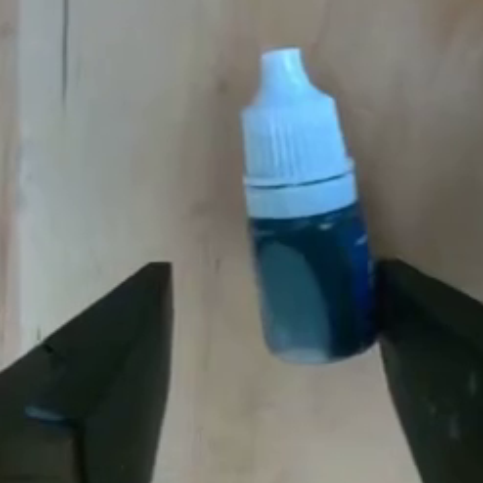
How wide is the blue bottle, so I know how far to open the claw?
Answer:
1.6 centimeters.
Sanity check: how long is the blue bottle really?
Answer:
4.8 centimeters.
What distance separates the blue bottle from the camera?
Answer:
9.1 centimeters.
